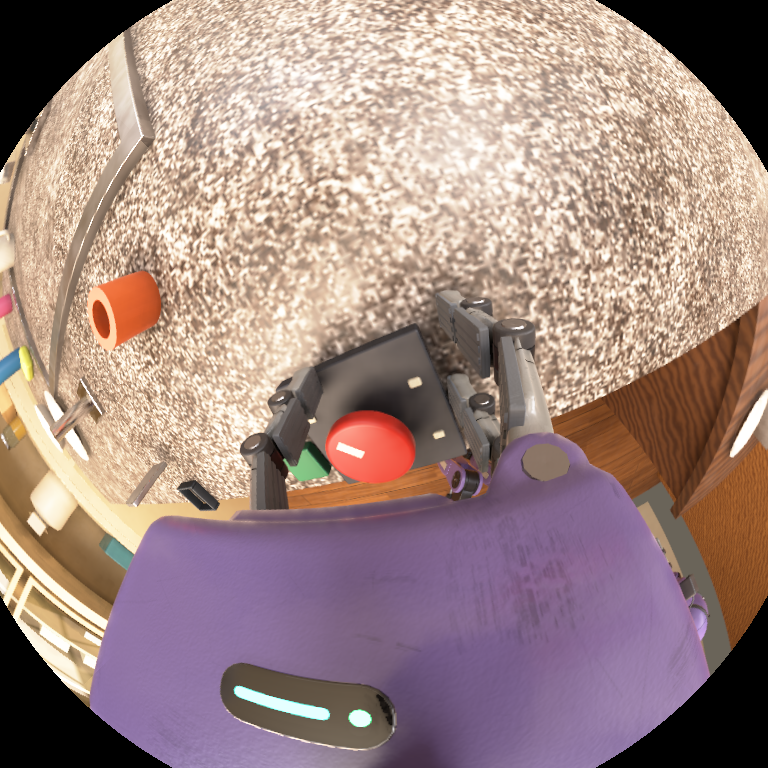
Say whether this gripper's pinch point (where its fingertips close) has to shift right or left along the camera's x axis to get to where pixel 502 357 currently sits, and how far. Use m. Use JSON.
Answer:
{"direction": "right", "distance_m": 0.034}

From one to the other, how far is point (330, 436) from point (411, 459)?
50 mm

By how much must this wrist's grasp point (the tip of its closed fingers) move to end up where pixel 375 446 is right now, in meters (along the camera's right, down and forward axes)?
(-0.003, 0.039, 0.003)

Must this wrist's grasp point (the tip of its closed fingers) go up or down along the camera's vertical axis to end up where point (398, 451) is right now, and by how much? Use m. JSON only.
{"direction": "down", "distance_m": 0.042}

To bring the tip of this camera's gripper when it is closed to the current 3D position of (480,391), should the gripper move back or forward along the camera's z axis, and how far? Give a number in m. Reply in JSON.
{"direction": "forward", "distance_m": 0.027}

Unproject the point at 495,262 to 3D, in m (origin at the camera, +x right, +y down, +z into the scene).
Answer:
(0.063, -0.069, 0.130)

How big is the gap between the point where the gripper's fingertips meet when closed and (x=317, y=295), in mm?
63

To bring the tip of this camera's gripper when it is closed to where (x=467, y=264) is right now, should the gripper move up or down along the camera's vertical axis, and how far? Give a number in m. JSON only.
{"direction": "up", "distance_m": 0.064}

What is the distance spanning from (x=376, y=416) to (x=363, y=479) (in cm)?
5.1

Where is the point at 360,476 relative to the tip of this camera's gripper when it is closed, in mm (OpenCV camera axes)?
(-13, 63, 18)

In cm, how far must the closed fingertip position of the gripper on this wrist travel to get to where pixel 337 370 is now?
3.0

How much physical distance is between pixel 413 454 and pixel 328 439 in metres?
0.051

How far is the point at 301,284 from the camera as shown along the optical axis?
147 mm

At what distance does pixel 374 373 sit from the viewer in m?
0.160

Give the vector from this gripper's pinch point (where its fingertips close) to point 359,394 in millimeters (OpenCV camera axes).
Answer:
(-13, 10, 22)

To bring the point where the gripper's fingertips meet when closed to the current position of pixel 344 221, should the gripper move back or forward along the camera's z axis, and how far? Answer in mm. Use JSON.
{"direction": "back", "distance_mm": 21}

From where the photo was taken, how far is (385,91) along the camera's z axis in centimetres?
8.1

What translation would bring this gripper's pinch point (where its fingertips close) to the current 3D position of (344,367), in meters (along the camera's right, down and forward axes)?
(-0.022, -0.007, 0.013)

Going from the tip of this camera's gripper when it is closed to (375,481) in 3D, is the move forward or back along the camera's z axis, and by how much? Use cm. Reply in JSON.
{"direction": "forward", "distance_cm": 2.0}

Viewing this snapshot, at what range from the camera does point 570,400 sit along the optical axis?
171 mm
